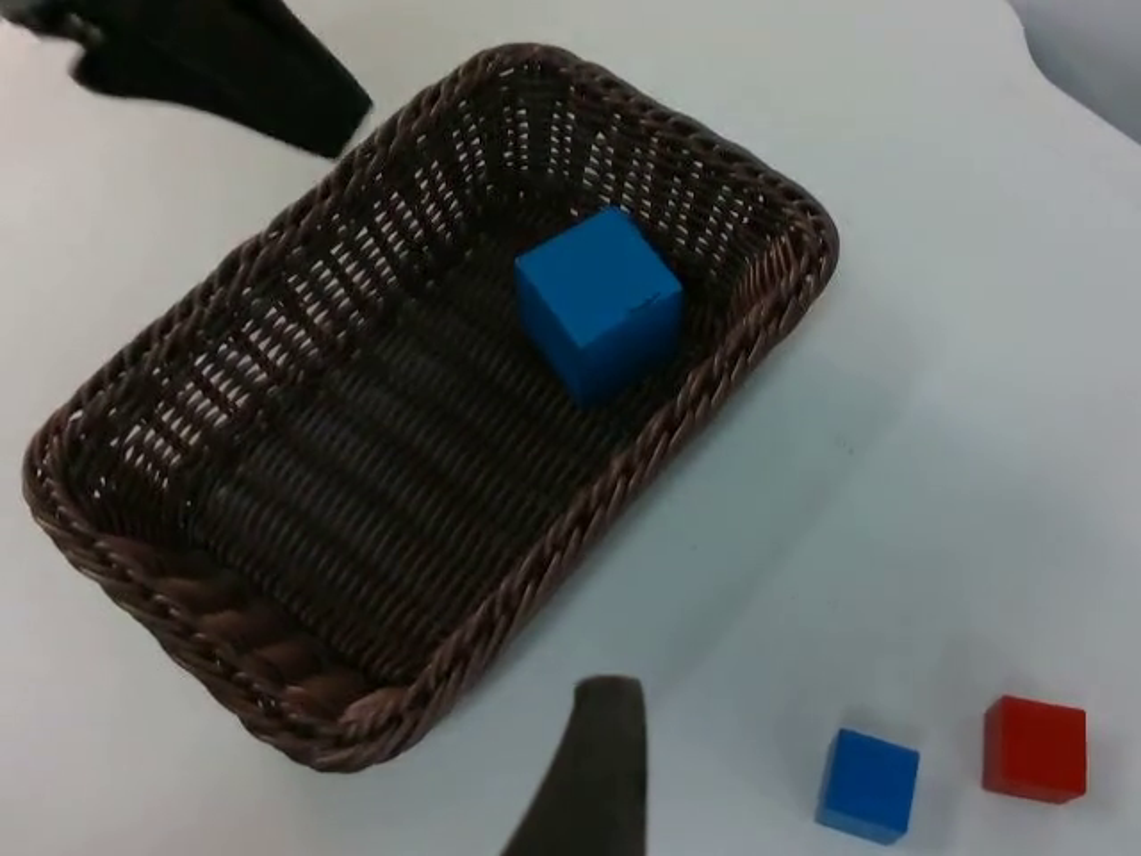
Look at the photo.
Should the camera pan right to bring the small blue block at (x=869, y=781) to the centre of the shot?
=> yes
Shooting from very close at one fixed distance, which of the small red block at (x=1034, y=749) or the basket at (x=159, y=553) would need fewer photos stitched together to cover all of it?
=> the small red block
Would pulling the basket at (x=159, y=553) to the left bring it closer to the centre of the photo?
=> no
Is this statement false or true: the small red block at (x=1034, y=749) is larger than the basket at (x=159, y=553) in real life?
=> false
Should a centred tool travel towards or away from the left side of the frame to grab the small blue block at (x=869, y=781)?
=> away from
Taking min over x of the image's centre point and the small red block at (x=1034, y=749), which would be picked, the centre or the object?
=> the centre
